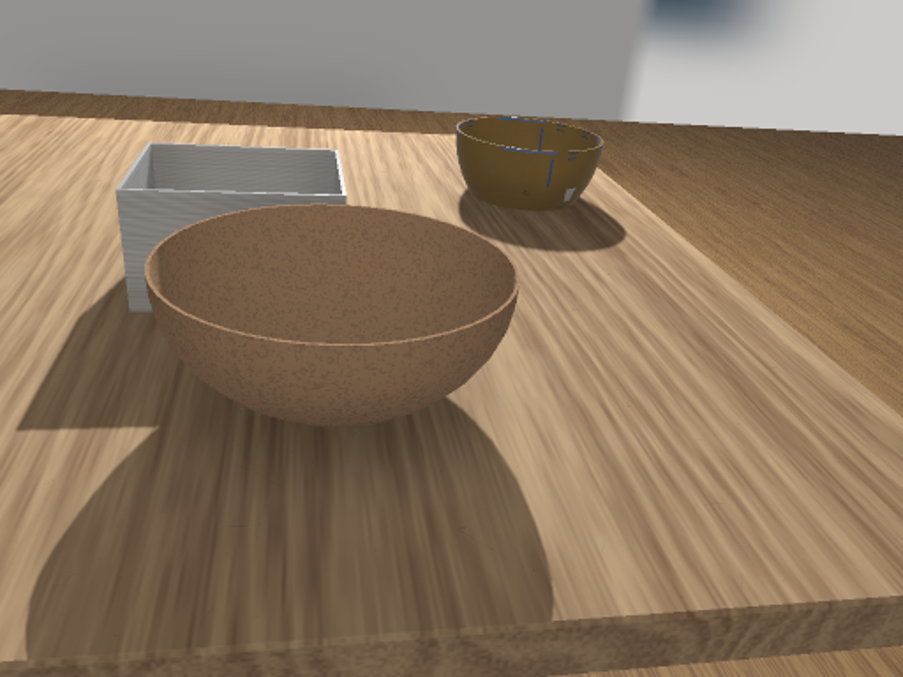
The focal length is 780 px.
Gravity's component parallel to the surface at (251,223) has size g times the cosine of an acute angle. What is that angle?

4 degrees.

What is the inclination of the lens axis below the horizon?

27 degrees.

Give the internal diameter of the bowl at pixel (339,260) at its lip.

18 cm.

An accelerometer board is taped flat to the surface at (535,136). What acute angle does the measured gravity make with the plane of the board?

9 degrees.

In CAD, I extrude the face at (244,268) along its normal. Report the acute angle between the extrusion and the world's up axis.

63 degrees.

